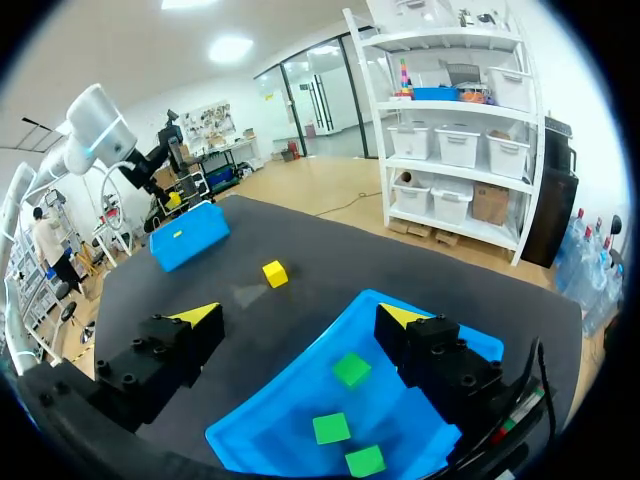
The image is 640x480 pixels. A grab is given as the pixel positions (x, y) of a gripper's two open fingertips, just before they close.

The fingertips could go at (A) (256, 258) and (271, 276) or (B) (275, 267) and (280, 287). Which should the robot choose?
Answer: B

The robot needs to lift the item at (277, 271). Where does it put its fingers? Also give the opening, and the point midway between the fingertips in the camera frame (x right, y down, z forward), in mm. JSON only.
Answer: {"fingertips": [[263, 284], [289, 271]], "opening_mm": 52, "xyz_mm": [-53, 78, 365]}

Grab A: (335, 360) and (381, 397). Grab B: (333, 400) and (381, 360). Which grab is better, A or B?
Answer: B

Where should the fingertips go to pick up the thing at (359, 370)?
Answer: [[338, 396], [372, 359]]

